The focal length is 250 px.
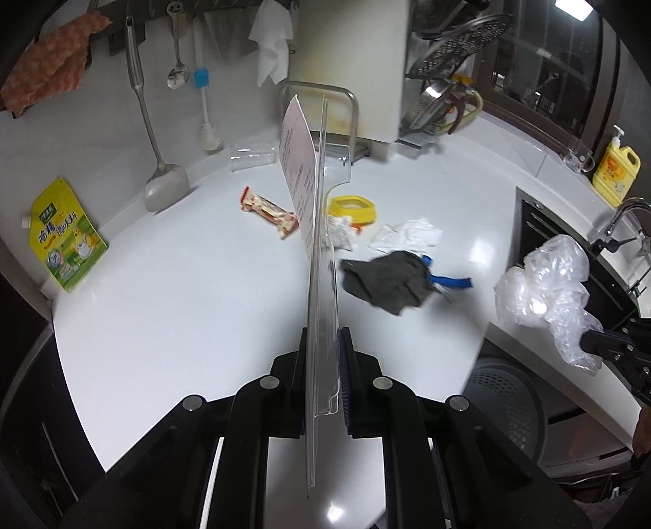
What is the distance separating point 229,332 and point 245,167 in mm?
377

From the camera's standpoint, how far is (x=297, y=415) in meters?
0.068

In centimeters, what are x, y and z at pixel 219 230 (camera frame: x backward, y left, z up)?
(-36.6, 16.7, 6.6)

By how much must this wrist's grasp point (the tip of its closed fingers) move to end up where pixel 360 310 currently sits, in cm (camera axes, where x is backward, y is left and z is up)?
(-15.8, -4.1, -1.1)

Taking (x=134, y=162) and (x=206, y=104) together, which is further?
(x=206, y=104)

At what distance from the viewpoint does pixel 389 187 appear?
1.497ft

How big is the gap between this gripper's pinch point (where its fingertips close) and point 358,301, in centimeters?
17.1

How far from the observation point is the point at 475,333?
27.1 centimetres

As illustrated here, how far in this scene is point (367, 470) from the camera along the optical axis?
0.179m

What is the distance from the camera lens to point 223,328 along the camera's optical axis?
26.6cm

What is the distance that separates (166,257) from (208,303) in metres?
0.124

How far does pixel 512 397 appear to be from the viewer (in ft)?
1.030

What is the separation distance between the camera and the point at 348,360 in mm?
91

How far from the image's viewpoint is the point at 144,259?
32.4 cm

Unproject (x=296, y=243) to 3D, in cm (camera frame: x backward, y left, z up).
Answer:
(-35.2, 4.0, 3.9)

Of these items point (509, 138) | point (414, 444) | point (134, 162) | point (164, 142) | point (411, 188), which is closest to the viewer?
point (414, 444)

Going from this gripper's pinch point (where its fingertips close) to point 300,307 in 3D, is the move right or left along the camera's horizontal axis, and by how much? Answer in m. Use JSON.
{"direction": "left", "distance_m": 0.028}

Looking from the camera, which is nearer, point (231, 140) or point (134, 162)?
point (134, 162)

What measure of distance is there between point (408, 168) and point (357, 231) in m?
0.274

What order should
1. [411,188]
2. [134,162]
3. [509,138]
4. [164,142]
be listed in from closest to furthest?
[134,162] → [164,142] → [411,188] → [509,138]

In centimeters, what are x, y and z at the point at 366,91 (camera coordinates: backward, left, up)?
(-37.4, -7.8, 33.7)

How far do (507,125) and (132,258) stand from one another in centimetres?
104.6

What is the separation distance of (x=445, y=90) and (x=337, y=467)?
0.629 metres

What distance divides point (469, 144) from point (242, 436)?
2.821ft

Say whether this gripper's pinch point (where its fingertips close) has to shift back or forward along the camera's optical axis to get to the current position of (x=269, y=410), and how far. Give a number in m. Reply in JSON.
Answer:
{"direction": "back", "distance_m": 0.061}

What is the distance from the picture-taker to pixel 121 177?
31.2 cm

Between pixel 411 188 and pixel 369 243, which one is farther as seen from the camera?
pixel 411 188
